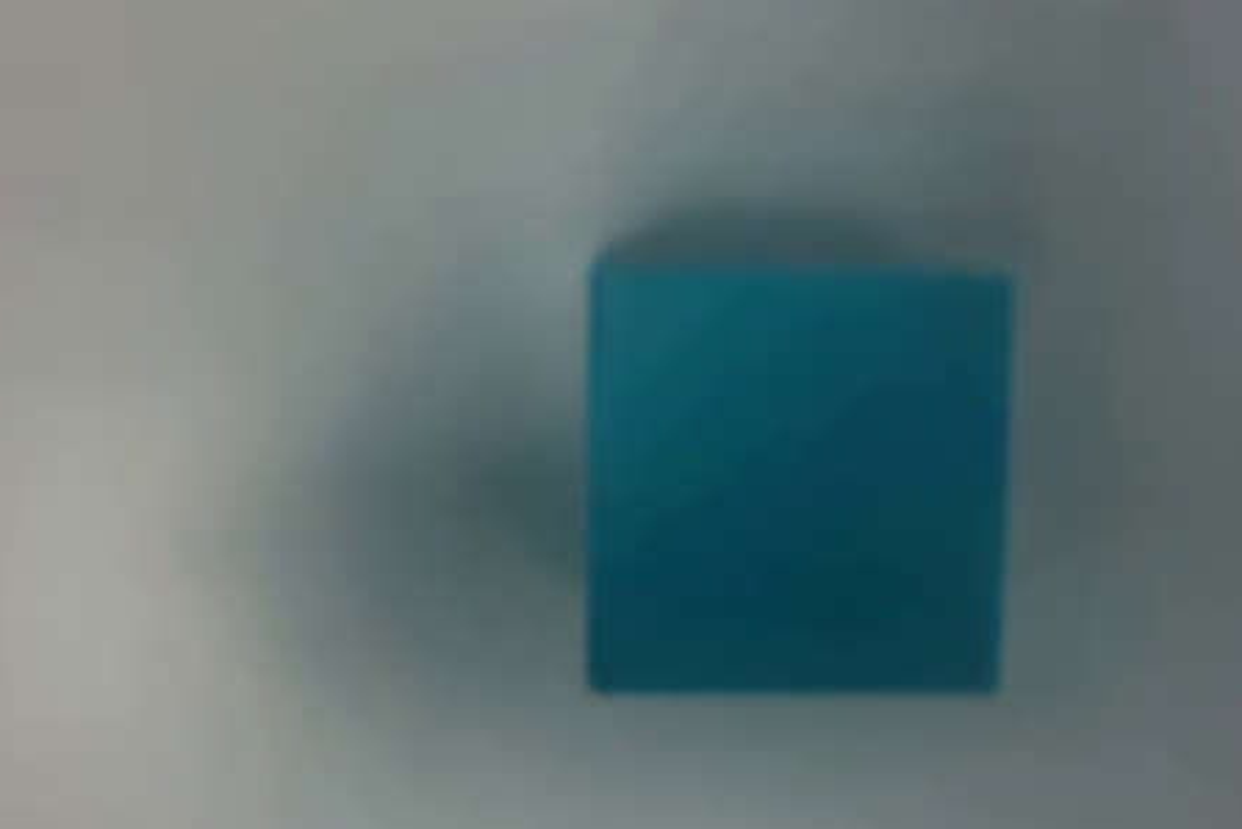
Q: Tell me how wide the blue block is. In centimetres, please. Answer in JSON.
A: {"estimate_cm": 3.9}
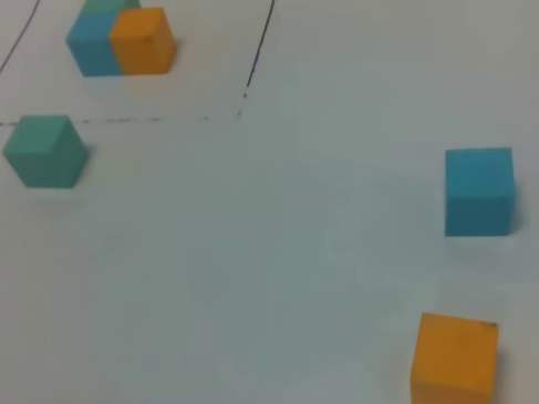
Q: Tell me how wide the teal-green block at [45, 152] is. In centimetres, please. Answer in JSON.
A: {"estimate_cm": 6.4}
